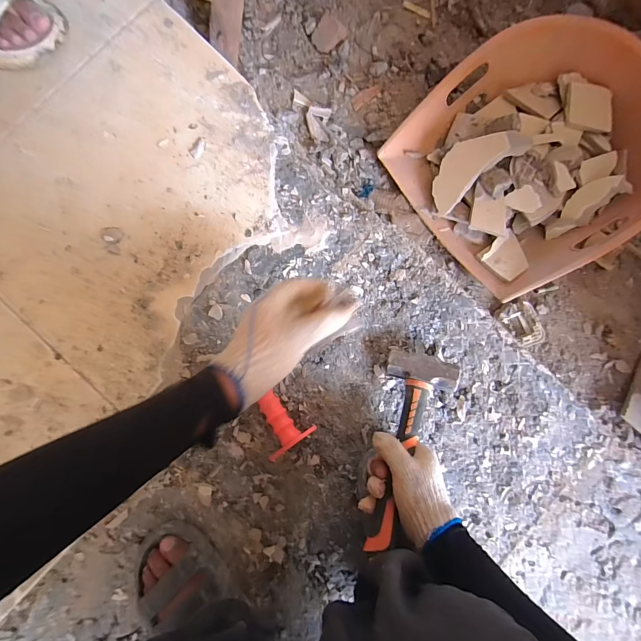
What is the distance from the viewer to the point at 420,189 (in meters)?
0.641

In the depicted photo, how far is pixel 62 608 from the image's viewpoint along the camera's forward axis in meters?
0.499

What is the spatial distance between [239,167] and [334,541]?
1.979 ft

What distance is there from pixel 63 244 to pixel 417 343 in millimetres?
572

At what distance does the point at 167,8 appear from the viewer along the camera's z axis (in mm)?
544

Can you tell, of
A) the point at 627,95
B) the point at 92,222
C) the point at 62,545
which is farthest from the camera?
the point at 627,95

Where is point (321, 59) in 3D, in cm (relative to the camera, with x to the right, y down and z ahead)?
(0.3, -52.8, 68.0)

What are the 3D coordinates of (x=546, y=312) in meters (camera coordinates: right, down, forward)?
(0.429, -0.015, 0.639)

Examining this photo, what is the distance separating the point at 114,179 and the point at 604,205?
32.39 inches

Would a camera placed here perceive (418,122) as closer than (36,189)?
No

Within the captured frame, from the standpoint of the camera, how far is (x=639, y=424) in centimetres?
61.8

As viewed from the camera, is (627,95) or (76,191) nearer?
(76,191)

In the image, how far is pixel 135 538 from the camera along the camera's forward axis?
50.8cm

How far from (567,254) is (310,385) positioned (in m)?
0.498

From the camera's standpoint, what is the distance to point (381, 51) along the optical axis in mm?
688

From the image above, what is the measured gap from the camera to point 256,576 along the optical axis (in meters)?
0.513

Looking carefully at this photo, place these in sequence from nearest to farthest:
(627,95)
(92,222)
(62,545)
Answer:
(62,545) → (92,222) → (627,95)

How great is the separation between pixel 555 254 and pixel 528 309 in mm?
105

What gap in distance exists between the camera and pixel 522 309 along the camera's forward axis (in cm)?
62.8

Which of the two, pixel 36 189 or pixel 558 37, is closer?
pixel 36 189

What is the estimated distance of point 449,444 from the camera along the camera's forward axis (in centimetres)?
53.3

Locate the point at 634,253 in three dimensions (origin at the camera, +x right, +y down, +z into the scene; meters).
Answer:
(0.646, -0.138, 0.692)

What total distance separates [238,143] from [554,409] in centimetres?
66.3
